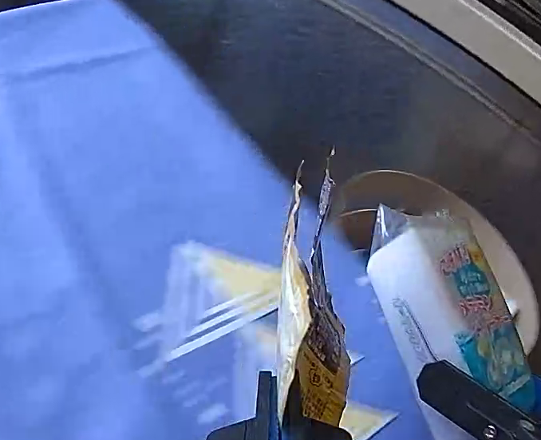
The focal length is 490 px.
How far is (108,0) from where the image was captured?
1.244 ft

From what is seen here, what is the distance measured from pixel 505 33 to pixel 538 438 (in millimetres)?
426

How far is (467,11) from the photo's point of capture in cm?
43.8

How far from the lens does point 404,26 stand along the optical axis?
0.492 metres

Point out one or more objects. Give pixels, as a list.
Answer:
- pack [449, 294]
- yellow wrapper [309, 342]

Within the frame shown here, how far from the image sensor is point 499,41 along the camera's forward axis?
438mm

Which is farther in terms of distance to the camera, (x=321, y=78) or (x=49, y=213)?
(x=321, y=78)

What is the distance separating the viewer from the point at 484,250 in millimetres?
460

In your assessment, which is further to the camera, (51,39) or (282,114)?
(282,114)

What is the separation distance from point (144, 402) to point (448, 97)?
1.496 feet

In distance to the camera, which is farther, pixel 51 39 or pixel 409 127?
pixel 409 127

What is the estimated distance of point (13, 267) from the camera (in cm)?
20.9

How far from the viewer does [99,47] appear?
13.31 inches

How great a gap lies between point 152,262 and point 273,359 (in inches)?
3.04

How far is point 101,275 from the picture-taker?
225mm

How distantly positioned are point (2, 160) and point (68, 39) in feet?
0.445

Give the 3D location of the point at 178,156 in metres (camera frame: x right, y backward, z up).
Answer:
(-0.056, -0.296, 0.040)

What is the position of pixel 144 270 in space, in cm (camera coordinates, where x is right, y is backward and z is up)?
(-6.3, -23.6, -2.4)
